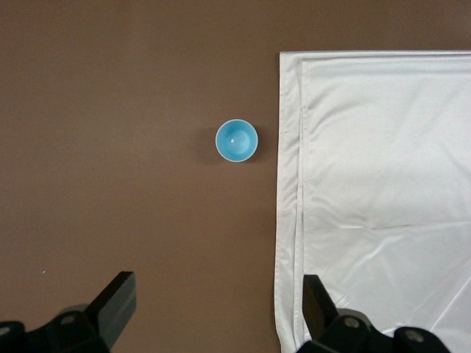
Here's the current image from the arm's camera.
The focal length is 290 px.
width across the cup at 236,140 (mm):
87
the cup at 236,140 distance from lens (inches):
23.4
